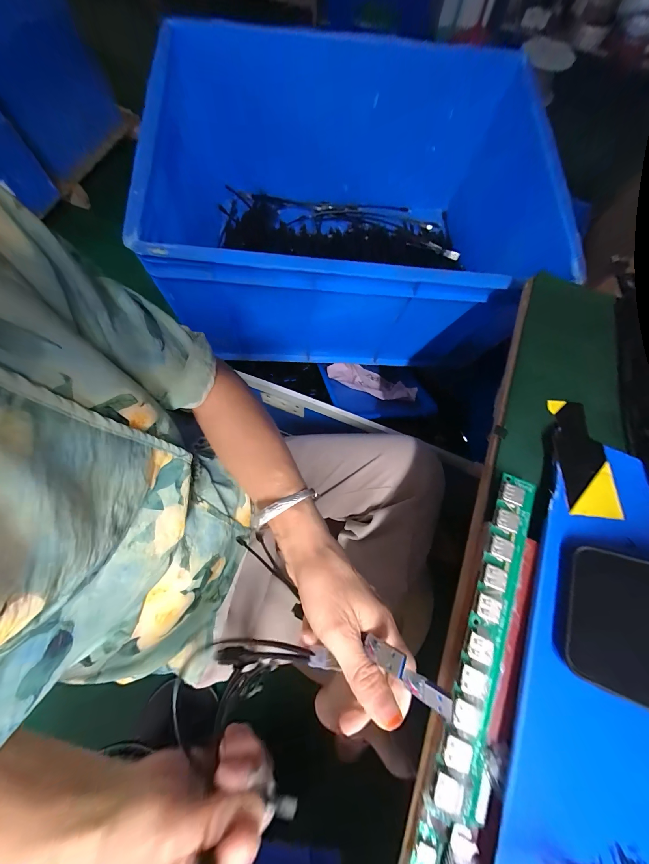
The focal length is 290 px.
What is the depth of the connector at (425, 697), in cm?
16.4
